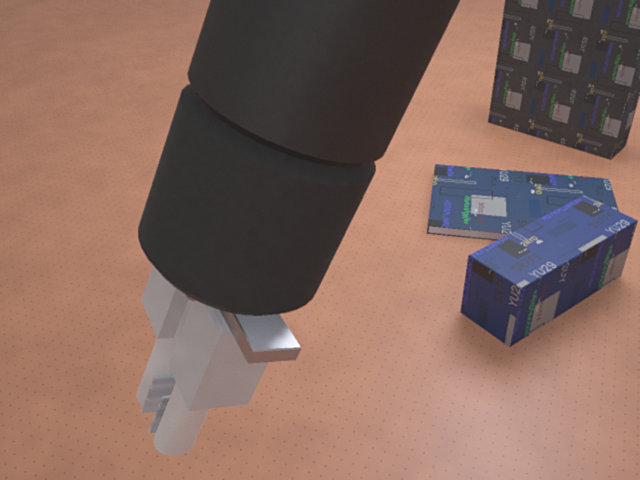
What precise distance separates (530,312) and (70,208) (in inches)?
22.41

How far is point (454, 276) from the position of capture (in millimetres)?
740

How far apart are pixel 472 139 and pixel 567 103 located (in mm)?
139

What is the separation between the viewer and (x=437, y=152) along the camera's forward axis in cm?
97.6

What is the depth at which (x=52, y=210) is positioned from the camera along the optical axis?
33.81 inches

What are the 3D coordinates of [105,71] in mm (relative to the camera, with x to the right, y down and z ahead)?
(-393, -308, 1248)

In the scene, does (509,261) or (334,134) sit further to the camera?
(509,261)

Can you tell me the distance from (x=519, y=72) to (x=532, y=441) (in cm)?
59.7

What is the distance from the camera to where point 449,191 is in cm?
86.4

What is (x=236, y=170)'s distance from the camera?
19.1 cm

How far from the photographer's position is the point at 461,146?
3.249 ft

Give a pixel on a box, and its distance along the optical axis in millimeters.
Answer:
(545, 268), 630 millimeters

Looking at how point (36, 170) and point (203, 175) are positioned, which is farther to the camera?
point (36, 170)

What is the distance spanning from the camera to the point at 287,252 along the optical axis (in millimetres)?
206

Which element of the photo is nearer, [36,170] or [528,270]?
[528,270]

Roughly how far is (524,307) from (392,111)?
0.476m

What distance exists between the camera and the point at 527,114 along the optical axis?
1.004 meters

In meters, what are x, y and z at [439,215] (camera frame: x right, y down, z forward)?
(0.143, -0.029, 0.819)
